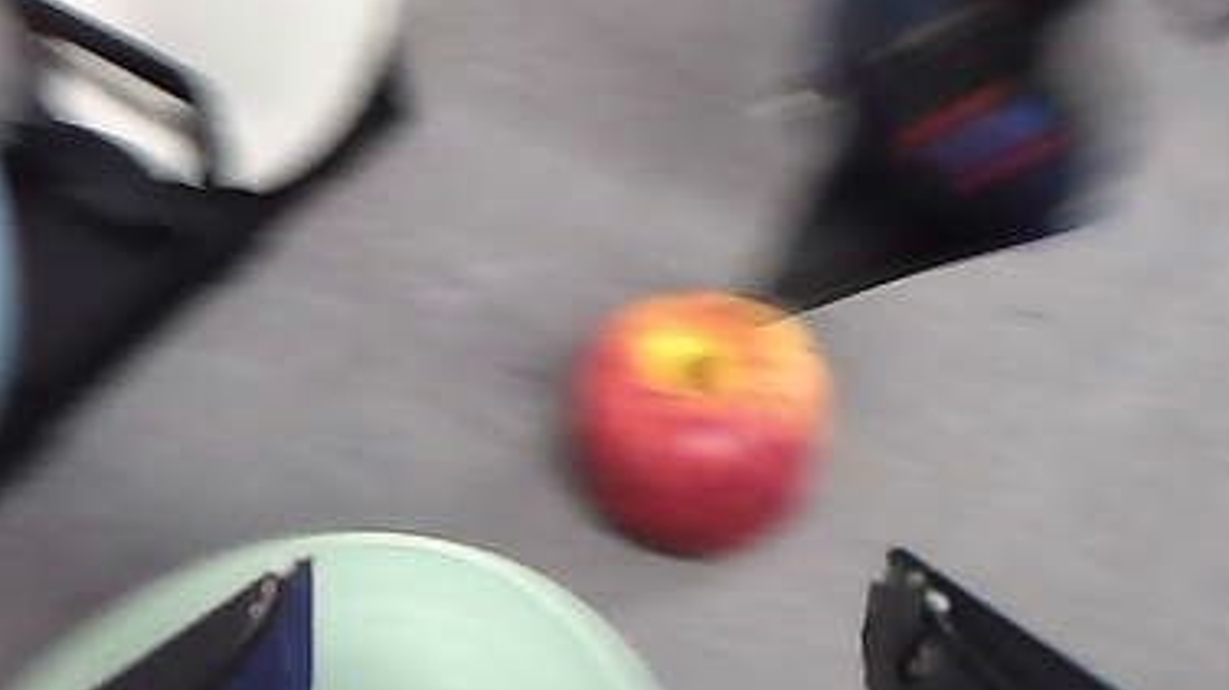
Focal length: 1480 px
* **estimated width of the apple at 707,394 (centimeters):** 7.2
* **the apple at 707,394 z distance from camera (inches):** 16.1
